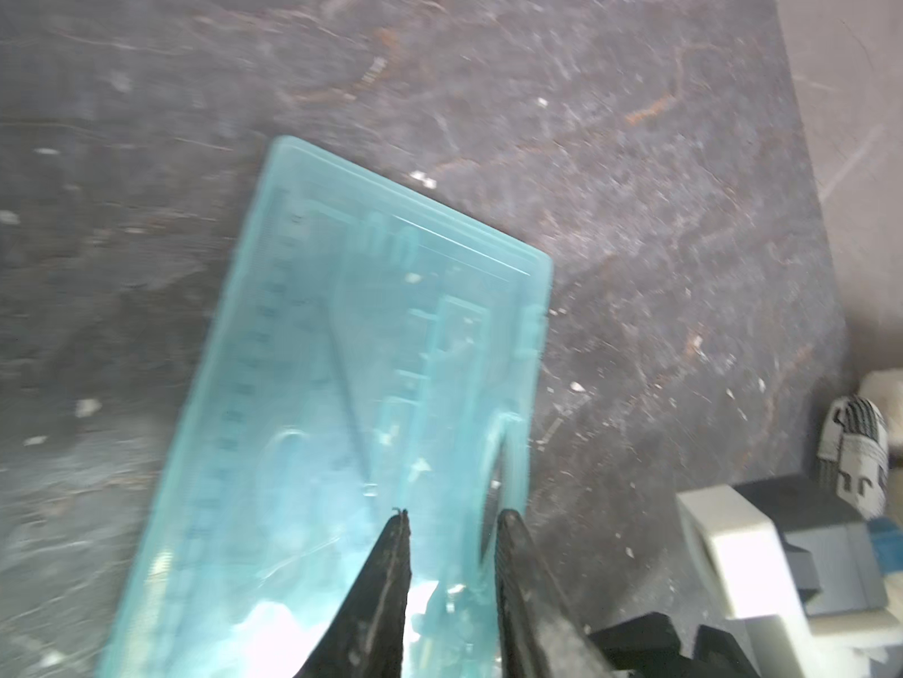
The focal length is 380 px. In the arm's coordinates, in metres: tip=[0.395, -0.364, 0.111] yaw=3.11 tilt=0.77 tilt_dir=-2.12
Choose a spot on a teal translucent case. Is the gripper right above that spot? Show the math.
Teal translucent case: at (358, 411)
Spot straight below the gripper: (368, 476)
Offset right in the image ≈ -0.006 m
Offset up in the image ≈ 0.028 m
Image right, in the arm's axes = (cos(yaw), sin(yaw)) = (cos(3.11), sin(3.11)) = (-1.000, 0.032)
Image up, in the arm's axes = (-sin(yaw), cos(yaw)) = (-0.032, -1.000)
Move = offset right × image right + offset up × image up = -0.006 × (-1.000, 0.032) + 0.028 × (-0.032, -1.000) = (0.005, -0.028) m
Target = tip + move = (0.395, -0.364) + (0.005, -0.028) = (0.400, -0.392) m
Length of the move = √(0.005² + (-0.028)²) = 0.028 m
Lined up (within 0.02 m)? 0.028 ≥ 0.02, so no
